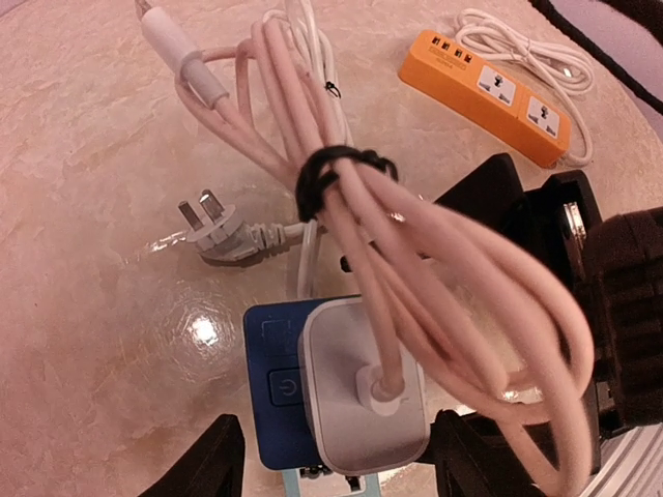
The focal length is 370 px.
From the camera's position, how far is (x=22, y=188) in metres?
0.205

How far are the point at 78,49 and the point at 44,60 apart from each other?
0.131 feet

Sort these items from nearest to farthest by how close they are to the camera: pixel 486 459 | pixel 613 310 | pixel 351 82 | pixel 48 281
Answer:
pixel 613 310 < pixel 486 459 < pixel 48 281 < pixel 351 82

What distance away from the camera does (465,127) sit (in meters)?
0.281

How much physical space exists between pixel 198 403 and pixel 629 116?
0.569m

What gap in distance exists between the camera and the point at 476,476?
60 mm

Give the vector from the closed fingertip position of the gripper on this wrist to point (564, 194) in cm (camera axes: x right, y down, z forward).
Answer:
(8.5, -7.1, 2.2)

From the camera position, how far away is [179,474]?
6.2 centimetres

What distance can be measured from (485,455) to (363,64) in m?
0.298

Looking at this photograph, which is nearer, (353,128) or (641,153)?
(353,128)

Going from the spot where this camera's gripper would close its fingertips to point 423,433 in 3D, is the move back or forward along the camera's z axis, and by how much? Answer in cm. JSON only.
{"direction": "back", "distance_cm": 1.7}

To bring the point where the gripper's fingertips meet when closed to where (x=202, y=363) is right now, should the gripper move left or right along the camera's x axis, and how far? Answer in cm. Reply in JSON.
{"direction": "left", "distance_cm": 7.6}

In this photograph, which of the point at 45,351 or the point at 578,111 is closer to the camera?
the point at 45,351

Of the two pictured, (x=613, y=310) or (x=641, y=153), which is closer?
(x=613, y=310)

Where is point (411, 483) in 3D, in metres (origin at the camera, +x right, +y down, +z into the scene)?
(0.049, 0.144, 0.191)

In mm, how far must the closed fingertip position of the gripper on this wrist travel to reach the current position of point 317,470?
89

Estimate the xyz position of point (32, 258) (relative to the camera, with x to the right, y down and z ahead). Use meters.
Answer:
(-0.207, 0.006, 0.193)

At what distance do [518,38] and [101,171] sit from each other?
0.394m

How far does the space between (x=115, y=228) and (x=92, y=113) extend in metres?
0.108

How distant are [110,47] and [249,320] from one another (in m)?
0.304

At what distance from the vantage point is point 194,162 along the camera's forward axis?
0.233 meters

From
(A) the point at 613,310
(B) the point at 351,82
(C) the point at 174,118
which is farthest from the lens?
(B) the point at 351,82

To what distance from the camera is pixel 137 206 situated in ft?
0.713

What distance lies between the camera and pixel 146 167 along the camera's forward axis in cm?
22.7

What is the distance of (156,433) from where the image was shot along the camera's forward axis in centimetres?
17.8

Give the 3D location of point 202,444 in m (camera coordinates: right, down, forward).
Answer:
(-0.031, 0.047, 0.075)

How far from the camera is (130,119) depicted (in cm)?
23.6
